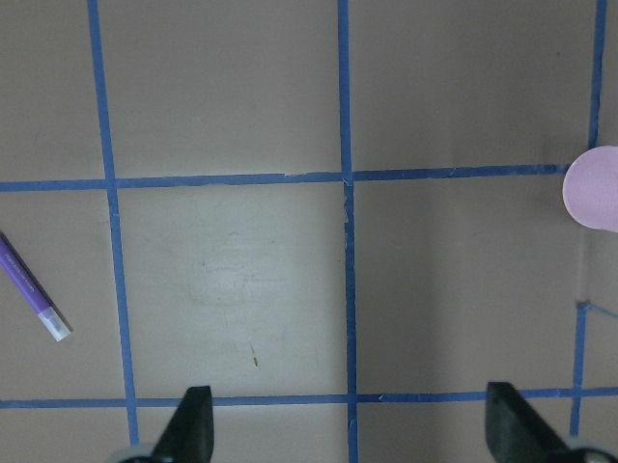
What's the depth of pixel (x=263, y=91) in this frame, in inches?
Roughly 17.3 in from the viewpoint.
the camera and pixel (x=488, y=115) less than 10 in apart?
no
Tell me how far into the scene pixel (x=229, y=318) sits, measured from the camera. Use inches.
Approximately 18.8 in.
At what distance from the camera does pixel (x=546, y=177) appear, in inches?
17.6 in, roughly.
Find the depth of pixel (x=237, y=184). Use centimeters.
About 45.4 cm.
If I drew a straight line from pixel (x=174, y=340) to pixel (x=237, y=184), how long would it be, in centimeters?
Looks like 18.3 cm.
